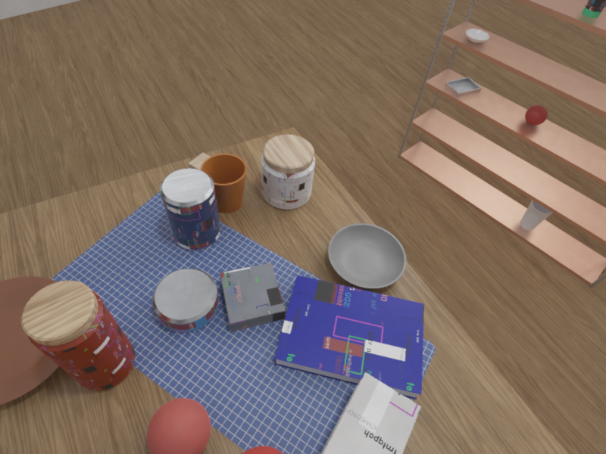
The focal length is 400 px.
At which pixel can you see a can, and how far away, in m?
(185, 300), 0.528 m

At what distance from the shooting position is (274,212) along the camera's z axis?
2.231 ft

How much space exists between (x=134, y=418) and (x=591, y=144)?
151.0 centimetres

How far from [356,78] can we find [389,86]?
185 mm

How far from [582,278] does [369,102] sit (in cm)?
120.9

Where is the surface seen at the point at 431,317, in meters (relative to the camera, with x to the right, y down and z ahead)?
(0.187, 0.132, 0.577)

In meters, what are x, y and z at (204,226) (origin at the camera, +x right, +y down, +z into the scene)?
(-0.145, -0.001, 0.581)

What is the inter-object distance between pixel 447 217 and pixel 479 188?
0.23 m

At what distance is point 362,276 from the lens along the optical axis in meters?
0.61

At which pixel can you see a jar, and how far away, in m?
(287, 171), 0.614 m

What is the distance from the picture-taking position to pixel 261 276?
568 mm

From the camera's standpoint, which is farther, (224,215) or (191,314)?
(224,215)

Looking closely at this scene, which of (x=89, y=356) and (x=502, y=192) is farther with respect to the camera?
(x=502, y=192)

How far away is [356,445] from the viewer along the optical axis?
400 millimetres

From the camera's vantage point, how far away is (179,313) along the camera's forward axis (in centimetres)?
51.5

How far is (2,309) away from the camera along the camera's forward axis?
1.746ft

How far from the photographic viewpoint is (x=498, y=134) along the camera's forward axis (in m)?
1.93

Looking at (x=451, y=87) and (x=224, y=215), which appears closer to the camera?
(x=224, y=215)

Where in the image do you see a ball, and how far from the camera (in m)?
(179,428), 0.404 m

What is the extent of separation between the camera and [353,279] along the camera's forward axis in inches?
23.52
